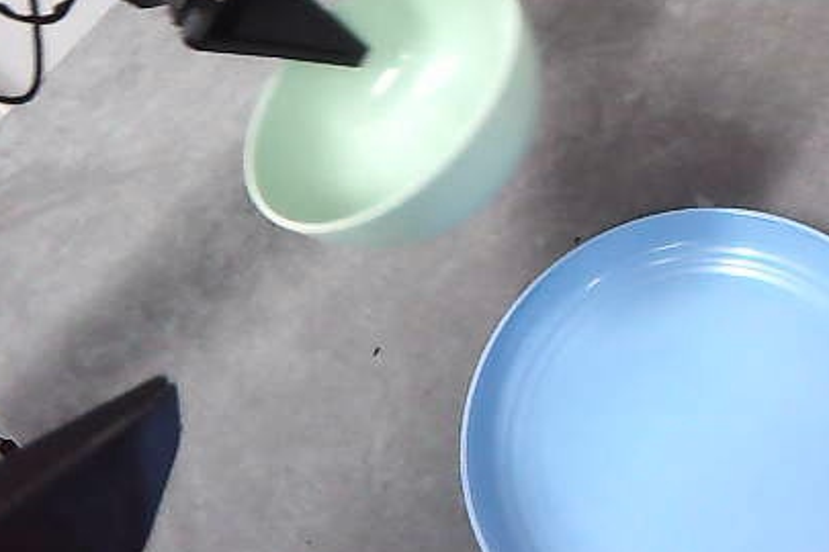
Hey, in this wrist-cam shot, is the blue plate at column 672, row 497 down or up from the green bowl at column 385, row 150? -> down
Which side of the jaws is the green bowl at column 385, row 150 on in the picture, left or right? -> left
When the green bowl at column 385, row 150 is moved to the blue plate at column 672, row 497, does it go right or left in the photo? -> right
